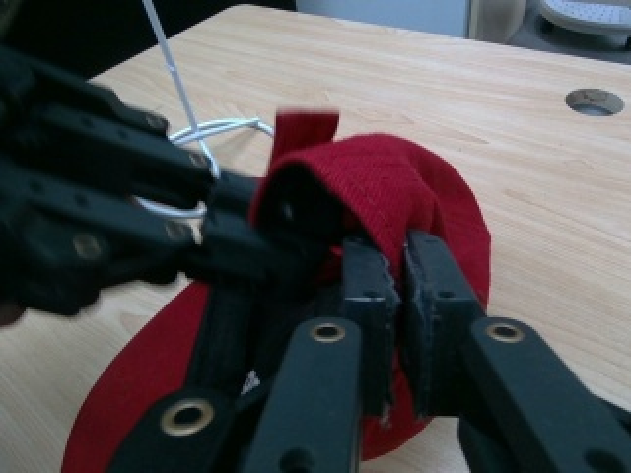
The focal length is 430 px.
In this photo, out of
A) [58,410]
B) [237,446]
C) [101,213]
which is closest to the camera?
[237,446]

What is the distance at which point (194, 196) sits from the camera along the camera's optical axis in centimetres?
15.0

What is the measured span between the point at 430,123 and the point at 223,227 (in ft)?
1.066

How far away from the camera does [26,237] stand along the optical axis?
10.1 cm

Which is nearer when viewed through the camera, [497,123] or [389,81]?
[497,123]

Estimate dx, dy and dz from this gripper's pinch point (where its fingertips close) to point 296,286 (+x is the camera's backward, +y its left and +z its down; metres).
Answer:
(-0.010, 0.024, 0.008)

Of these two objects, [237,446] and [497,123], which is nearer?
[237,446]

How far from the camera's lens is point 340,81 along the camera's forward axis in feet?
1.526

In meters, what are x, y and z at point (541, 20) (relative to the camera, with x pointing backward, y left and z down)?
(-1.748, -0.968, -0.927)

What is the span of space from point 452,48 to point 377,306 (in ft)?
1.612

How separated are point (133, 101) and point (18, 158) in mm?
414

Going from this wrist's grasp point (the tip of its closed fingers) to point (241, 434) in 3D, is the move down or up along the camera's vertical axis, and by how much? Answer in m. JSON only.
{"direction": "down", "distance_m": 0.020}

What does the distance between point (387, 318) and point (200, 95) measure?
0.469 meters

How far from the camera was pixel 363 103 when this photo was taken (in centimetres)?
42.9

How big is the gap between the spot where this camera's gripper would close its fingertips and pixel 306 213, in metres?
0.029

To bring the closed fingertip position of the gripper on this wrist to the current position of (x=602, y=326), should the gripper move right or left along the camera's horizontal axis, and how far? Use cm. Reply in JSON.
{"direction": "right", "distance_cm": 14.4}

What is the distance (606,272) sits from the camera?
251mm

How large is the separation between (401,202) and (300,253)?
0.030 metres

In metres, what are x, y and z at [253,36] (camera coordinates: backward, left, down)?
(-0.589, 0.083, -0.272)

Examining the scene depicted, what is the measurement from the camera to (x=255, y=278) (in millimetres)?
113

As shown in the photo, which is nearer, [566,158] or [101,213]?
[101,213]

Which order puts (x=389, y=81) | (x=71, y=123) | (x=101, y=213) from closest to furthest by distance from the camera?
(x=101, y=213) < (x=71, y=123) < (x=389, y=81)

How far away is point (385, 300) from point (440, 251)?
0.026 m

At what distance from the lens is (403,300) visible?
0.297 ft

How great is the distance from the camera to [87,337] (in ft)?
0.928

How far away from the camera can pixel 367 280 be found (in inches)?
3.30

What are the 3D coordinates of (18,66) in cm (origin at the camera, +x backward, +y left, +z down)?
(-13.6, 8.9, -5.1)
